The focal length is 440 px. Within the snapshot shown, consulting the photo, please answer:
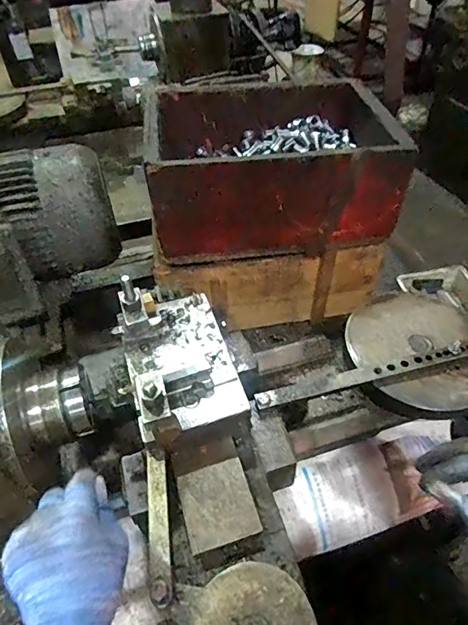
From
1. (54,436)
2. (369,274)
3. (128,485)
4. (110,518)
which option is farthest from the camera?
(369,274)

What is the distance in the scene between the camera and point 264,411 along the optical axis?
0.513 m

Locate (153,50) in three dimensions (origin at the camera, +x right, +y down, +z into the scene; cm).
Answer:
(-20.9, -68.0, 115.5)

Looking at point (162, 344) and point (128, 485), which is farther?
point (162, 344)

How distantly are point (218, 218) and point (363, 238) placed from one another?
0.717 feet

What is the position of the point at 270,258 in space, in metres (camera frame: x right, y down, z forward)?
(0.055, -0.082, 0.675)

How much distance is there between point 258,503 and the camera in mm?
443

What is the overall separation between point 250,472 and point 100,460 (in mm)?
159

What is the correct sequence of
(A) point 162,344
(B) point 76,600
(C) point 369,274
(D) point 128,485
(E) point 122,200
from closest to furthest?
1. (B) point 76,600
2. (D) point 128,485
3. (A) point 162,344
4. (C) point 369,274
5. (E) point 122,200

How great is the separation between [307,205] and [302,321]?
24.2 centimetres

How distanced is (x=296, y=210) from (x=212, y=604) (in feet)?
1.527

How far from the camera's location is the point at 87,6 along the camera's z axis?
2380 millimetres

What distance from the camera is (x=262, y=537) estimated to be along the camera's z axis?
425 millimetres

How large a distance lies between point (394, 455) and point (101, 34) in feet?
8.873

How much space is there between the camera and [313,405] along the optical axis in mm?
565

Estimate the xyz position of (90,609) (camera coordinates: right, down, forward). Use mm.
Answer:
(-94, 194, 291)

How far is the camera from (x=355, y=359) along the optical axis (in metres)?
0.561

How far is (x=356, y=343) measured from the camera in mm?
577

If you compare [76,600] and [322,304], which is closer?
[76,600]

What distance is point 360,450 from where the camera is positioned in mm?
581

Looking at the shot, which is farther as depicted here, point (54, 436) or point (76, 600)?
point (54, 436)

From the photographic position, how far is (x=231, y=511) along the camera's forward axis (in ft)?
1.399

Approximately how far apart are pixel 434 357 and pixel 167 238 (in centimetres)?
37.9
